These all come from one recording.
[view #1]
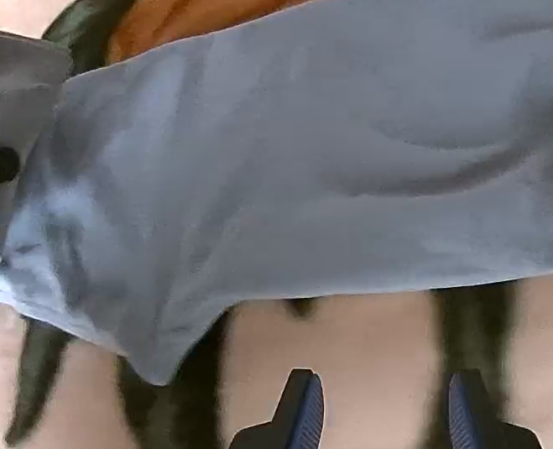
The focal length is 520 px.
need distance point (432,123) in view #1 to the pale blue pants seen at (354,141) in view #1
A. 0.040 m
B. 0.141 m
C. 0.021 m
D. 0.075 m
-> A.
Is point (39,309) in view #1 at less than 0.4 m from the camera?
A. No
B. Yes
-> B.
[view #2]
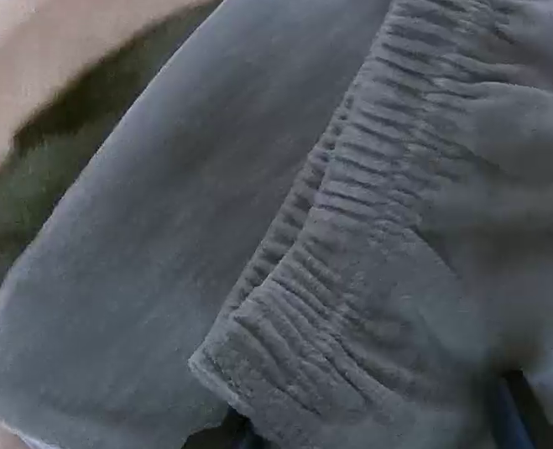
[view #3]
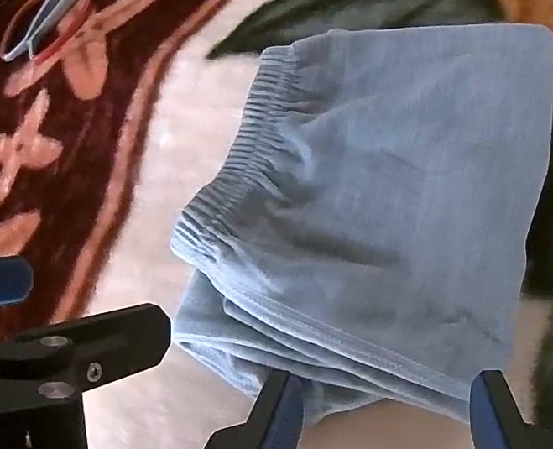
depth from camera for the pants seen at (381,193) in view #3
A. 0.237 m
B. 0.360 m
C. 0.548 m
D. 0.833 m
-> A.
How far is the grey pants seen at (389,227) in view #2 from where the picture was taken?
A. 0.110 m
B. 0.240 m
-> A.
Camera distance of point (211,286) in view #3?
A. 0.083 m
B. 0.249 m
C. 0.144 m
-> B.
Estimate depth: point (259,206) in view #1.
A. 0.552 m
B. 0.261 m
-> B.
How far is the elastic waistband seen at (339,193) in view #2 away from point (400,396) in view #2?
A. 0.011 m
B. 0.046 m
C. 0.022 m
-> B.
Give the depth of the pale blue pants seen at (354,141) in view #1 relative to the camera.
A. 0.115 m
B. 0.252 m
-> B.
